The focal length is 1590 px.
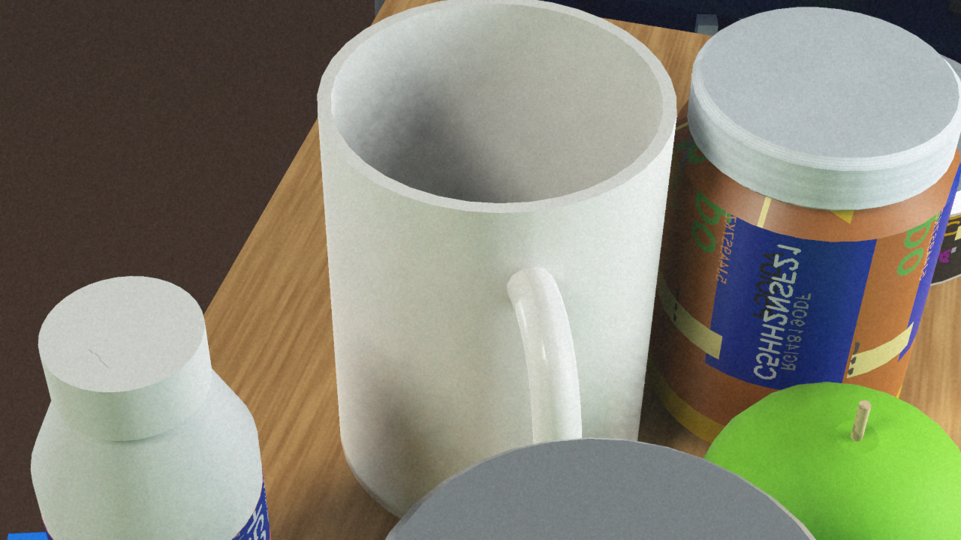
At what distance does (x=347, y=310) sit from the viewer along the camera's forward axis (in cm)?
36.3

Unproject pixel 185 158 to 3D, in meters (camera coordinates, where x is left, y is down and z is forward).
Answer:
(0.437, -0.165, 2.362)

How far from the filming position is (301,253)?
1.533ft

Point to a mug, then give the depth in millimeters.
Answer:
[489, 264], 328 millimeters

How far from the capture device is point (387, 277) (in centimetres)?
34.1

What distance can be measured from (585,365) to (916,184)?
8.3 centimetres

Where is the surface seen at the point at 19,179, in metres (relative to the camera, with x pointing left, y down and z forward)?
(0.671, -0.132, 2.322)

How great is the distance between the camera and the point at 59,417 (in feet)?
0.971

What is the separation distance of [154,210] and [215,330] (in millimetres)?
1876

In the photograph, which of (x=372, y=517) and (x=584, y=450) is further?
(x=372, y=517)

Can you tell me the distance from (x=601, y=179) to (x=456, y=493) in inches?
6.23

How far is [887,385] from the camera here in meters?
0.396

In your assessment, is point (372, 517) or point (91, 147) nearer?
point (372, 517)

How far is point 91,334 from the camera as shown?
11.44 inches

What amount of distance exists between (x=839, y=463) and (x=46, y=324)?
0.163 meters

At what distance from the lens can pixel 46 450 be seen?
11.86 inches

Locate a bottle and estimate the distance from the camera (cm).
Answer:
(142, 423), 28.7 cm

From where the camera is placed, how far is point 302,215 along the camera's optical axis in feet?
1.573

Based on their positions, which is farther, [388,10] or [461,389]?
[388,10]
